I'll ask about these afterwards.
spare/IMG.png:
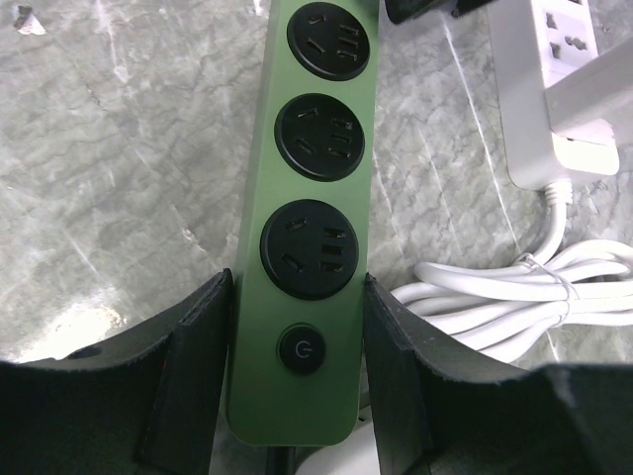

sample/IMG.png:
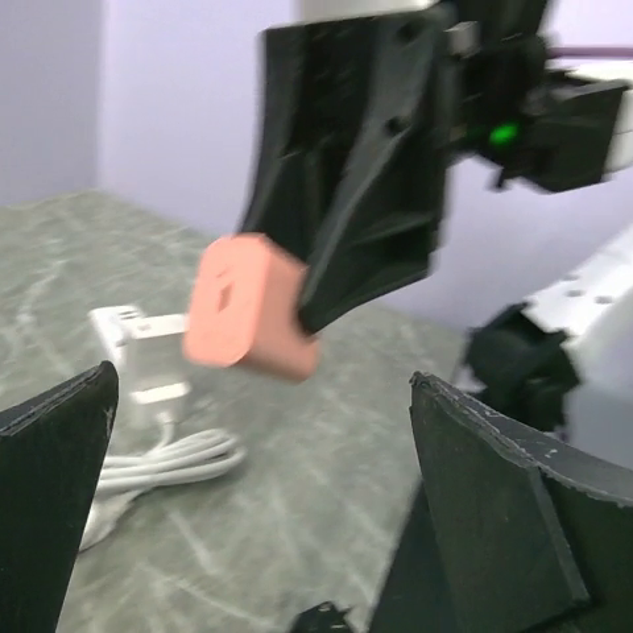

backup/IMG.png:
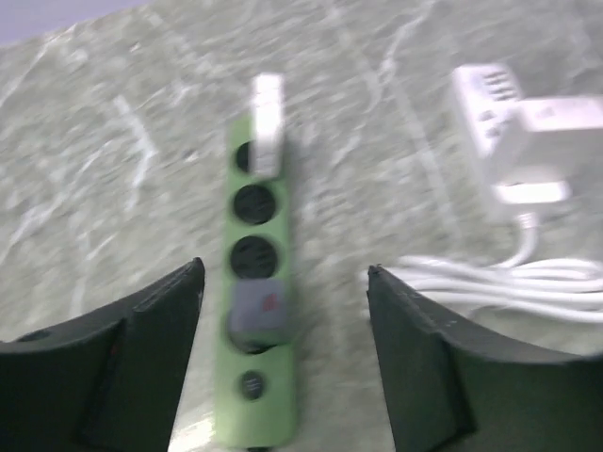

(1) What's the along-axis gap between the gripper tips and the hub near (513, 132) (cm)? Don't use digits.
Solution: Twelve centimetres.
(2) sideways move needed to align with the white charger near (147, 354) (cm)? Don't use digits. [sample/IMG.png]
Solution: Left by eleven centimetres.
